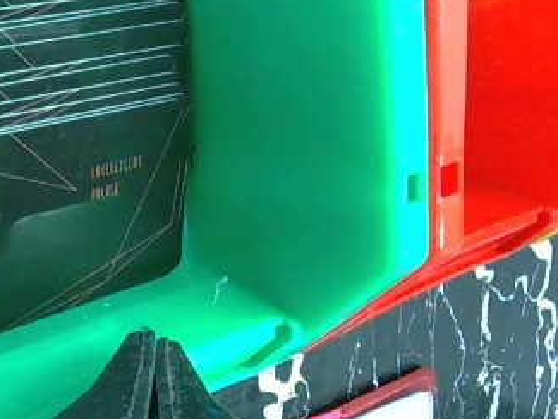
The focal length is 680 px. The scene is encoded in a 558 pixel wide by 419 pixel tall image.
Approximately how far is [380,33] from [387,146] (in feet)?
0.073

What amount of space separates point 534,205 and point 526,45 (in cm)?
5.4

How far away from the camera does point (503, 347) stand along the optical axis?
0.340 meters

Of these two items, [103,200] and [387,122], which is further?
[103,200]

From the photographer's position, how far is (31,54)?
5.93 inches

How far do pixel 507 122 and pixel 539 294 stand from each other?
132 mm

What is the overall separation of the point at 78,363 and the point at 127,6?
0.087 metres

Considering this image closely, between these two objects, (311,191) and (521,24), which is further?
(521,24)

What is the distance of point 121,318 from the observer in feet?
0.547

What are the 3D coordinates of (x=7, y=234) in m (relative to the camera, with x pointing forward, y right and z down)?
(0.153, -0.065, 0.006)

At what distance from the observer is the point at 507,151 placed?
0.848 feet

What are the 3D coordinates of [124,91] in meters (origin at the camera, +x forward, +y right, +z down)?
(0.168, -0.039, -0.030)

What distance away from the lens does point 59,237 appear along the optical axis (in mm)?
162

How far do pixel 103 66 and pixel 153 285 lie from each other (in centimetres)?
6.0

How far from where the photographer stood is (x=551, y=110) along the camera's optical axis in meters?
0.245

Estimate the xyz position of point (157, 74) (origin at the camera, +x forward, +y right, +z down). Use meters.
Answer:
(0.174, -0.032, -0.035)

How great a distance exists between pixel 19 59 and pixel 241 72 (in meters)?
0.053

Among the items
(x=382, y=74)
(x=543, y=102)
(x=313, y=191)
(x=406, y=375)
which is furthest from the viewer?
(x=406, y=375)

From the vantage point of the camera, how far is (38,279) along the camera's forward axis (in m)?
0.161

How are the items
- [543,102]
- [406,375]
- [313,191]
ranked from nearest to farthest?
[313,191]
[543,102]
[406,375]

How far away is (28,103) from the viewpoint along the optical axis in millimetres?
151

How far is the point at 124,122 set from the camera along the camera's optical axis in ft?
0.556
